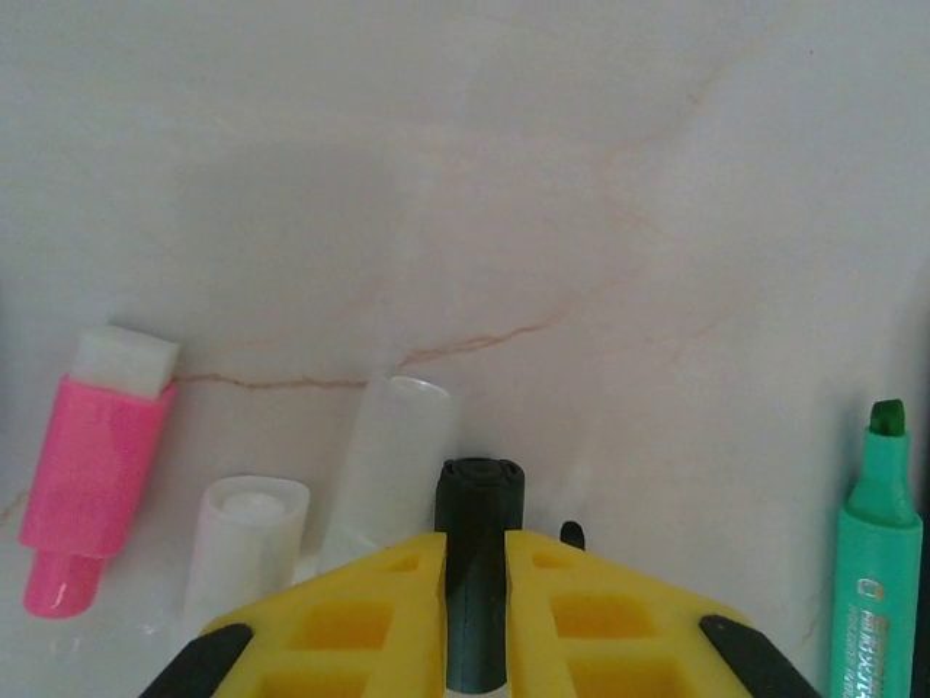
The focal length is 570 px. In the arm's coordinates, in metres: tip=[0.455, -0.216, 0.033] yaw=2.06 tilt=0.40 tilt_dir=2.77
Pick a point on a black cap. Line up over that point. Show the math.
Black cap: at (480, 502)
Spot straight below the gripper: (475, 560)
Offset right in the image ≈ 0.001 m
Offset up in the image ≈ 0.012 m
Image right, in the arm's axes = (cos(yaw), sin(yaw)) = (cos(2.06), sin(2.06)) = (-0.470, 0.883)
Image up, in the arm's axes = (-sin(yaw), cos(yaw)) = (-0.883, -0.470)
Move = offset right × image right + offset up × image up = 0.001 × (-0.470, 0.883) + 0.012 × (-0.883, -0.470) = (-0.011, -0.005) m
Goal = tip + move = (0.455, -0.216) + (-0.011, -0.005) = (0.444, -0.221) m
Distance to move = √((-0.011)² + (-0.005)²) = 0.012 m
Lined up before the move (within 0.02 m)? 0.012 < 0.02, so yes
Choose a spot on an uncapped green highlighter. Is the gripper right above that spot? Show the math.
Uncapped green highlighter: at (879, 566)
Spot straight below the gripper: (475, 560)
Offset right in the image ≈ 0.093 m
Offset up in the image ≈ -0.020 m
Image right, in the arm's axes = (cos(yaw), sin(yaw)) = (cos(2.06), sin(2.06)) = (-0.470, 0.883)
Image up, in the arm's axes = (-sin(yaw), cos(yaw)) = (-0.883, -0.470)
Move = offset right × image right + offset up × image up = 0.093 × (-0.470, 0.883) + (-0.020) × (-0.883, -0.470) = (-0.026, 0.092) m
Goal = tip + move = (0.455, -0.216) + (-0.026, 0.092) = (0.429, -0.124) m
Distance to move = √((-0.026)² + 0.092²) = 0.096 m
Lined up (within 0.02 m)? 0.096 ≥ 0.02, so no
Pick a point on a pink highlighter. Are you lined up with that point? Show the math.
Pink highlighter: at (92, 474)
Spot straight below the gripper: (475, 560)
Offset right in the image ≈ -0.053 m
Offset up in the image ≈ 0.022 m
Image right, in the arm's axes = (cos(yaw), sin(yaw)) = (cos(2.06), sin(2.06)) = (-0.470, 0.883)
Image up, in the arm's axes = (-sin(yaw), cos(yaw)) = (-0.883, -0.470)
Move = offset right × image right + offset up × image up = -0.053 × (-0.470, 0.883) + 0.022 × (-0.883, -0.470) = (0.005, -0.057) m
Goal = tip + move = (0.455, -0.216) + (0.005, -0.057) = (0.460, -0.273) m
Distance to move = √(0.005² + (-0.057)²) = 0.057 m
Lined up (within 0.02 m)? 0.057 ≥ 0.02, so no
